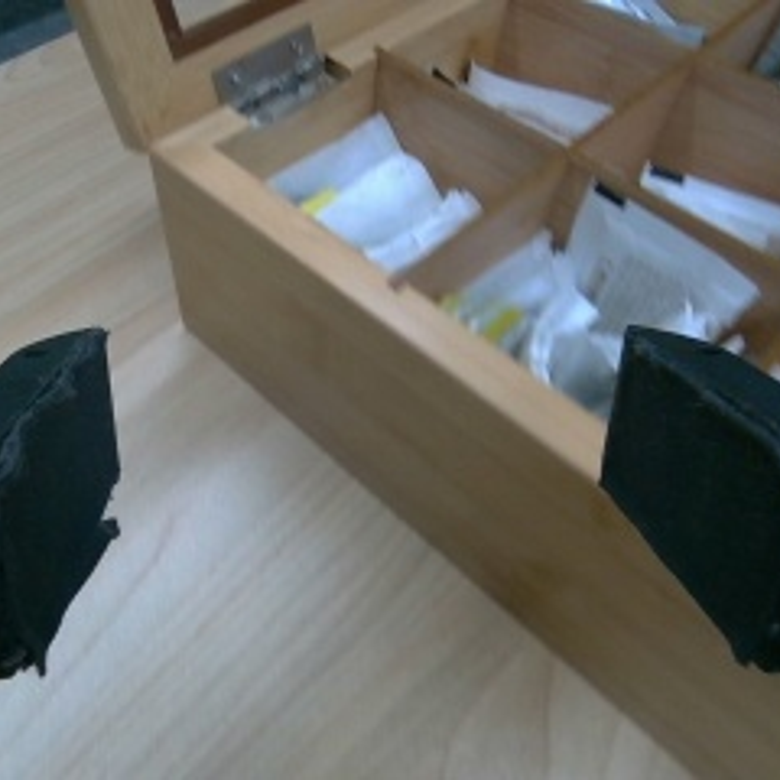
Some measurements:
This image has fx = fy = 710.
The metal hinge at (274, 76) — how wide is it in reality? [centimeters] 2.0 cm
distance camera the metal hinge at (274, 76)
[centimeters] 20.6 cm
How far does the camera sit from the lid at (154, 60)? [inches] 7.1 in
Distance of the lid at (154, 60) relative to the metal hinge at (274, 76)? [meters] 0.039 m
